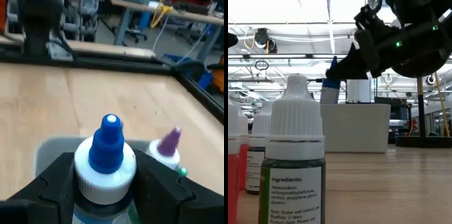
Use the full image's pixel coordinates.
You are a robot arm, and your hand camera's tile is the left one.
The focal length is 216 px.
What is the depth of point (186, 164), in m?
0.322
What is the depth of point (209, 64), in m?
2.714
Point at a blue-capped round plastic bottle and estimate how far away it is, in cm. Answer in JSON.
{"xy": [105, 165], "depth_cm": 8.2}
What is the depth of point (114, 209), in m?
0.091
